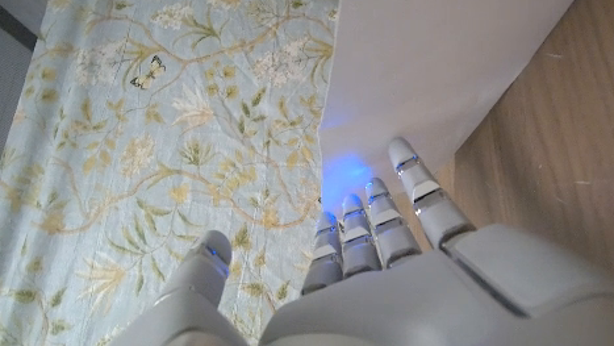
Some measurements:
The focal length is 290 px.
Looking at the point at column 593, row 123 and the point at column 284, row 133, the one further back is the point at column 284, row 133.
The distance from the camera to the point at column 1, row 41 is 137.9 centimetres.
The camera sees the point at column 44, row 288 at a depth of 58.0 centimetres.
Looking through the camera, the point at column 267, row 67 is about 69.5 centimetres away.
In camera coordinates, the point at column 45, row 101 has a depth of 70.8 centimetres.
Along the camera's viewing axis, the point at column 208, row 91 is 68.7 centimetres out.
